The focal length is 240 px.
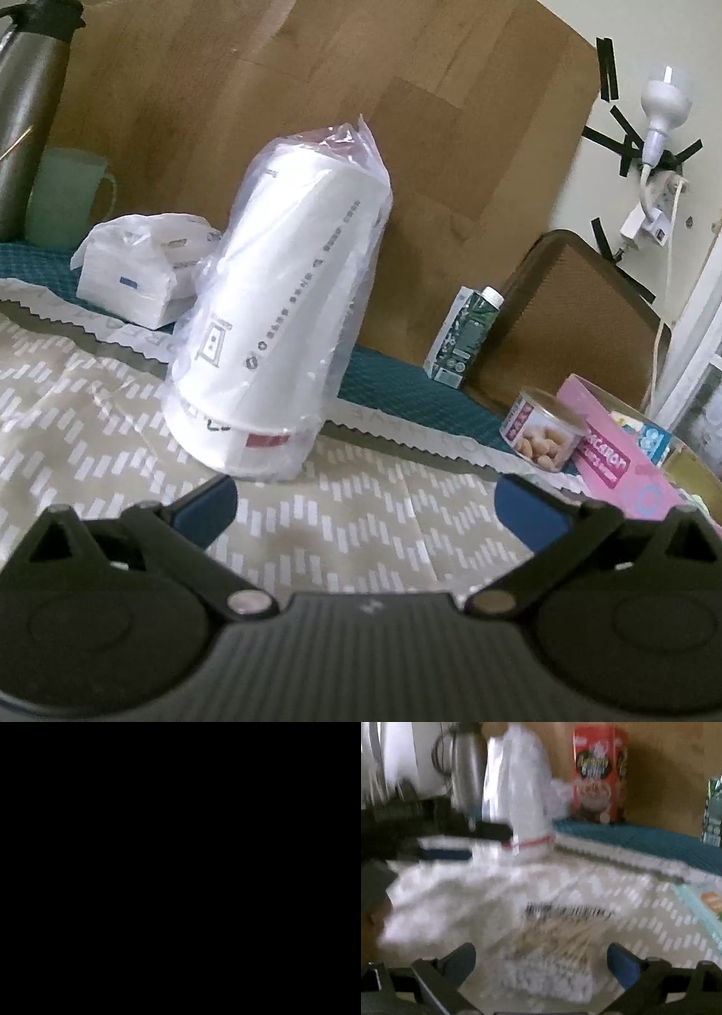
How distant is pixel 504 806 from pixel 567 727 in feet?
1.218

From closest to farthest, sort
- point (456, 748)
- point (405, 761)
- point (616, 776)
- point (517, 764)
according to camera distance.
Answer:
point (517, 764) < point (616, 776) < point (456, 748) < point (405, 761)

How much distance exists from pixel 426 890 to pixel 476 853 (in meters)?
0.103

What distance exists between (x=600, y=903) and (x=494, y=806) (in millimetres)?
170

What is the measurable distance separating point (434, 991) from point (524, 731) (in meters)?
0.292

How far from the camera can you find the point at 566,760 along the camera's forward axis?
1.834 ft

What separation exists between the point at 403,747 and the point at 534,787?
0.777m

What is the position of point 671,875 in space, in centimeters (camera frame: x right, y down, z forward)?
(14.7, 0.5, 24.7)

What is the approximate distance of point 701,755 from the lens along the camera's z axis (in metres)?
0.355

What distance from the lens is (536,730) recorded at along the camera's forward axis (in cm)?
56.6

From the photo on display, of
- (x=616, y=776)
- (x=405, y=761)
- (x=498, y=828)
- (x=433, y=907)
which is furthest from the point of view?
(x=405, y=761)

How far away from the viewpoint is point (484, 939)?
18.6cm

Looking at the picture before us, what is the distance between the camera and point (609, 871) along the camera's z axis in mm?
269

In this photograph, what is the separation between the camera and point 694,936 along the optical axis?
16.2 cm

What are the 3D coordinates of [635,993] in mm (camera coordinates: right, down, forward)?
(29, 38, 64)

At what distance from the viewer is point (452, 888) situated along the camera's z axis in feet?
0.854

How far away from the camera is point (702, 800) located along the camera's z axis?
39.2 cm

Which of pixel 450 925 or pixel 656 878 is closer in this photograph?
pixel 450 925

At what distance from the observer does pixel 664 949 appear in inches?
6.12

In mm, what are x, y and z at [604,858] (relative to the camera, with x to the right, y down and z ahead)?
(78, -13, 298)

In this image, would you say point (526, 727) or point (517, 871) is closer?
point (517, 871)

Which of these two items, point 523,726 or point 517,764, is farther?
point 523,726

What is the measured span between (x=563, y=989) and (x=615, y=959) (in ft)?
0.107
